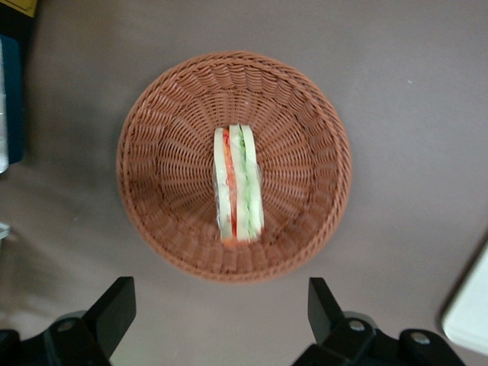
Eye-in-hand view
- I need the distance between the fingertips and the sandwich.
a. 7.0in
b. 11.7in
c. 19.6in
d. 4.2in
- a. 7.0in
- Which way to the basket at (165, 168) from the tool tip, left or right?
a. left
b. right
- a. left
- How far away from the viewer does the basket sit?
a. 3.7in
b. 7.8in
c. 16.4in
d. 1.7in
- c. 16.4in
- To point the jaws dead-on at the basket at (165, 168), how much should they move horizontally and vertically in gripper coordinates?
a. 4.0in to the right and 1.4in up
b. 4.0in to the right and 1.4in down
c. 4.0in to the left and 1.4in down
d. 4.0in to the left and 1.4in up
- d. 4.0in to the left and 1.4in up
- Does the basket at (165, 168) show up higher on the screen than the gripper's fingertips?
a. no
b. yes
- b. yes
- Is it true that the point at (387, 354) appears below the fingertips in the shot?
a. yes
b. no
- a. yes
